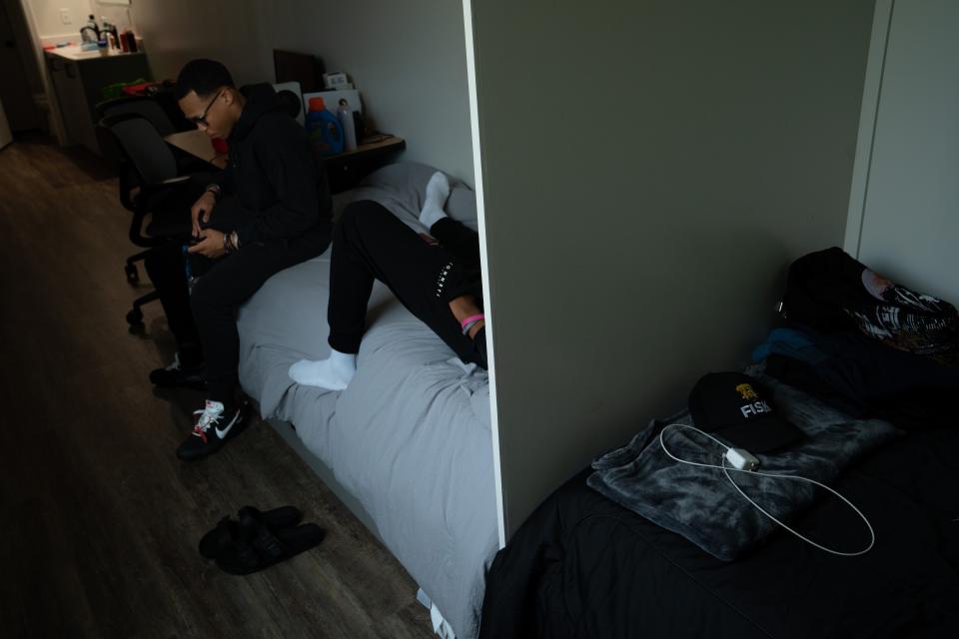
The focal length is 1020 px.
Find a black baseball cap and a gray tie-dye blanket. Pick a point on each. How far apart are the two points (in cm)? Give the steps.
Black baseball cap: at (739, 412), depth ≈ 205.9 cm
Gray tie-dye blanket: at (711, 488), depth ≈ 192.8 cm
Offset in the image plane ≈ 15.8 cm
Depth offset = 205.9 − 192.8 = 13.1 cm
Total distance = √(offset in the image plane² + depth offset²) = √(15.8² + 13.1²) = 20.5 cm
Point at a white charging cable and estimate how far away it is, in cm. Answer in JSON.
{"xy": [749, 469], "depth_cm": 195.3}
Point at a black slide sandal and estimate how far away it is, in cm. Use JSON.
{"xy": [268, 548], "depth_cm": 256.4}
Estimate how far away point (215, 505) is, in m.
2.797
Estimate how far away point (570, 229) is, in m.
1.920
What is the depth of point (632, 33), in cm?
186.9
